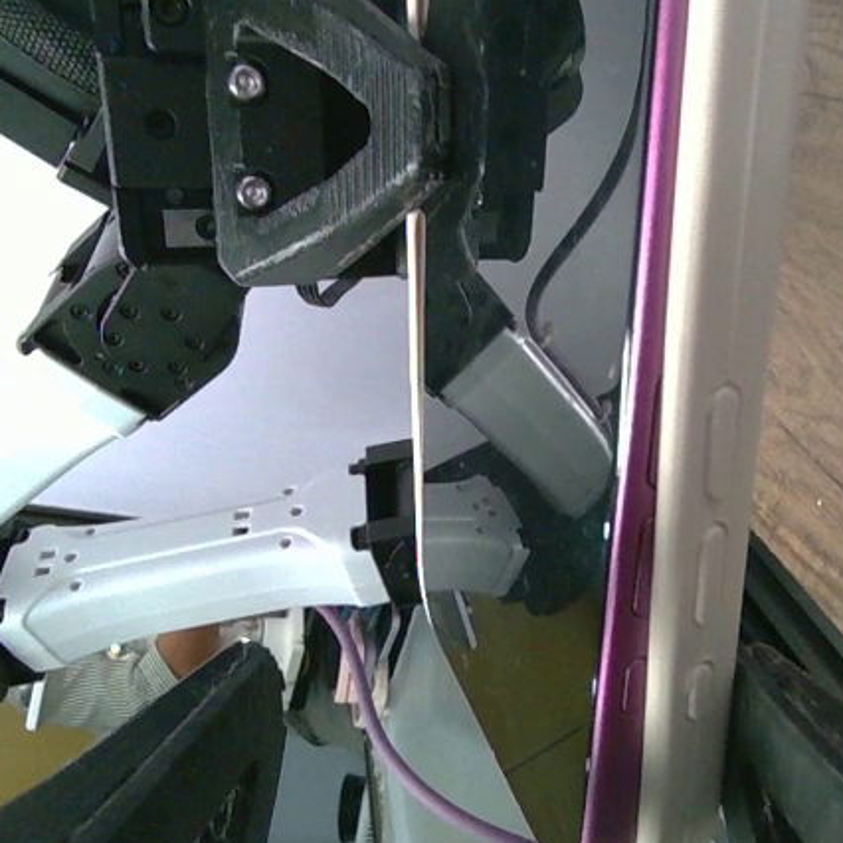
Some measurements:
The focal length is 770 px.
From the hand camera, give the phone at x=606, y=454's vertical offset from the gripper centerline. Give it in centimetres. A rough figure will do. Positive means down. -3
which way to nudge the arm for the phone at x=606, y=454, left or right right
